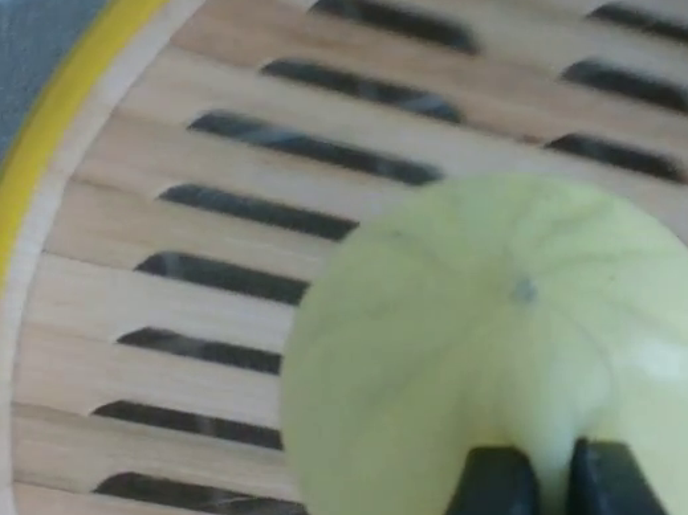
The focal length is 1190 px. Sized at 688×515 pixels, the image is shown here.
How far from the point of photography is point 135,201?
23.1 cm

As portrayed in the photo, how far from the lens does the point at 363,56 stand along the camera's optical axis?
23.7 centimetres

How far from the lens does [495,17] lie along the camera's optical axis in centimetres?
23.9

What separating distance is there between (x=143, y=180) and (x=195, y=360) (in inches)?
1.40

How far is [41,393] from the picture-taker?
231mm

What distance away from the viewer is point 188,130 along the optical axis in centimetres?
23.3

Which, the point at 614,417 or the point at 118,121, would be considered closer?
the point at 614,417

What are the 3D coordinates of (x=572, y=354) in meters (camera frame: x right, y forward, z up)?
(0.021, 0.110, -0.009)

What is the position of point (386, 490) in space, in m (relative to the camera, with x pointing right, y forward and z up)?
(0.004, 0.117, -0.023)

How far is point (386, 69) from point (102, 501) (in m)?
0.098

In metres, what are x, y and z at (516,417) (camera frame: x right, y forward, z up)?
(0.016, 0.110, -0.015)

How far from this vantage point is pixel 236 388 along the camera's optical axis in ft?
0.773

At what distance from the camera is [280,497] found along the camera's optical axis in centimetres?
23.3

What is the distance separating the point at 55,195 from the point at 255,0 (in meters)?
0.053

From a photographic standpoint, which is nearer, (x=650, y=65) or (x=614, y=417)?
(x=614, y=417)

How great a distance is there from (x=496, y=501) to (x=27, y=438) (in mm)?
148

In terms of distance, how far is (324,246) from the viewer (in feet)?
0.773

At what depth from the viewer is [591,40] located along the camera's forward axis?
0.793 feet

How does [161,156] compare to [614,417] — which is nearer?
[614,417]

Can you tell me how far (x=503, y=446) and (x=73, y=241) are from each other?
136 millimetres
